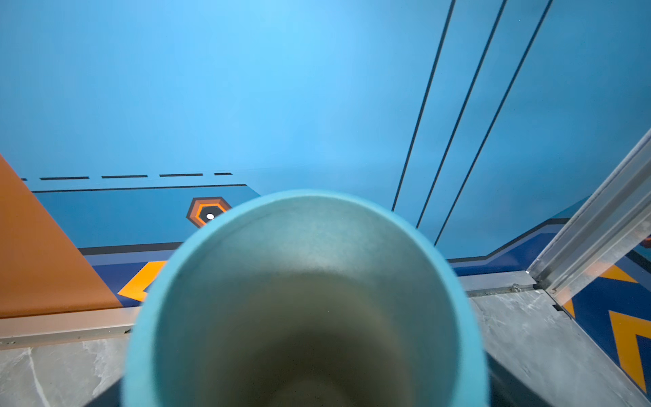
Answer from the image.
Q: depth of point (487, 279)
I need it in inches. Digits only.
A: 13.0
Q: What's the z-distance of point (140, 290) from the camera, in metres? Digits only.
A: 0.272
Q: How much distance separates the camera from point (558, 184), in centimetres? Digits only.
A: 26.1
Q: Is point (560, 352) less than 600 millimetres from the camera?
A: yes
